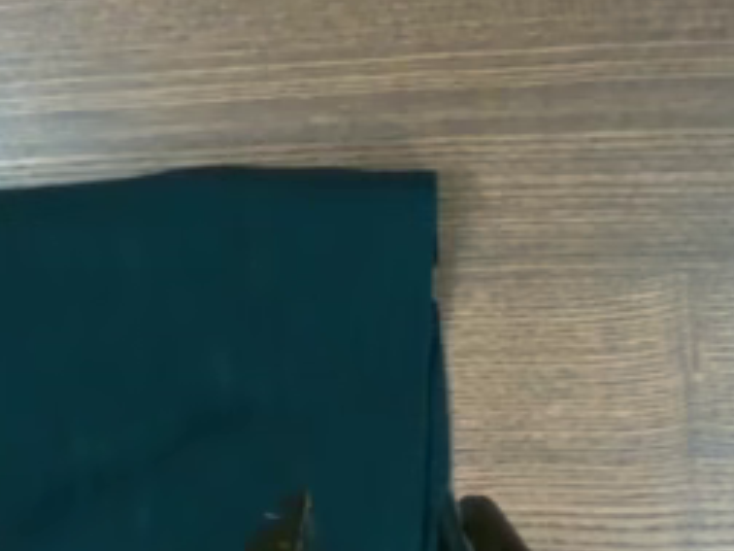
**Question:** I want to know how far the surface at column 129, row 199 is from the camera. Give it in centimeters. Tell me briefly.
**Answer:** Somewhere near 28.6 centimetres.

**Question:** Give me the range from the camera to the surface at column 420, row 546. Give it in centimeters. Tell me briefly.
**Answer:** 28.6 centimetres, roughly.

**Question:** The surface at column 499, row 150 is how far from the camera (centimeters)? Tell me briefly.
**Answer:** Estimated at 28.4 centimetres.

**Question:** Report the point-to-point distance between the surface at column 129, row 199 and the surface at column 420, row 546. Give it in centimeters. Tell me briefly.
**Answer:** roughly 13.4 centimetres

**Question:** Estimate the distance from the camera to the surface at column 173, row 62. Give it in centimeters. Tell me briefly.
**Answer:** Around 28.5 centimetres.

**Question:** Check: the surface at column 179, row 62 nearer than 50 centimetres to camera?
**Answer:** yes

